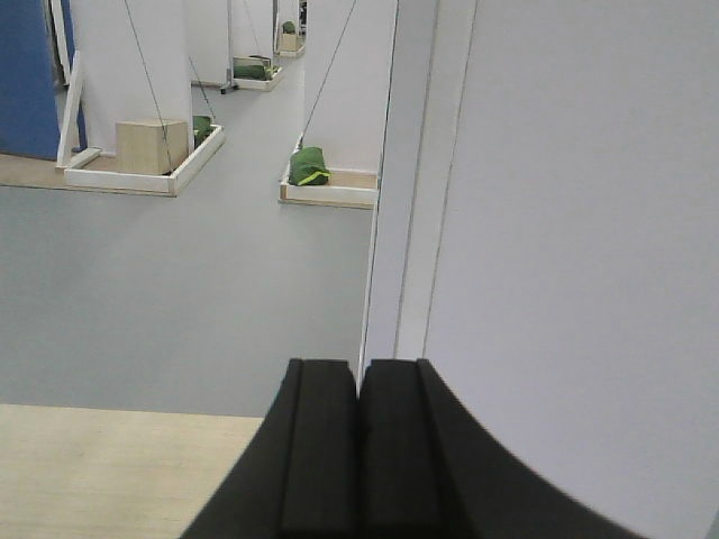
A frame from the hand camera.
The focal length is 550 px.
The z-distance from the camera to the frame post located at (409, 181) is 50 centimeters.
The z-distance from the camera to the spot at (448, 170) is 50 centimeters.
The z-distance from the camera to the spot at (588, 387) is 59 centimeters.
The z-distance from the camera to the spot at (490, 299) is 55 centimeters.
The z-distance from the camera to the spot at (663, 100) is 47 centimeters.
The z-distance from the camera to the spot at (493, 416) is 60 centimeters.
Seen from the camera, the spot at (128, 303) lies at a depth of 182 centimeters.
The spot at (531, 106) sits 48 centimeters from the camera.
